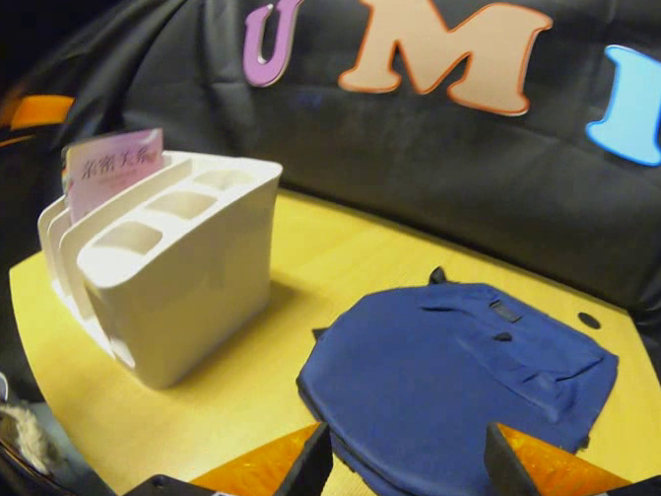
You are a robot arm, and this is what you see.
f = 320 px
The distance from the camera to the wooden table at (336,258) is five hundred thirty-three millimetres.
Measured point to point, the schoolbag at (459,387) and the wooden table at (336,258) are three hundred thirty-six millimetres apart.
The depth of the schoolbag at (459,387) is two hundred thirty-five millimetres.
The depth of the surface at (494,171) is five hundred thirty-six millimetres.
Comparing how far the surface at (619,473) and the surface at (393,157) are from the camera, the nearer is the surface at (619,473).
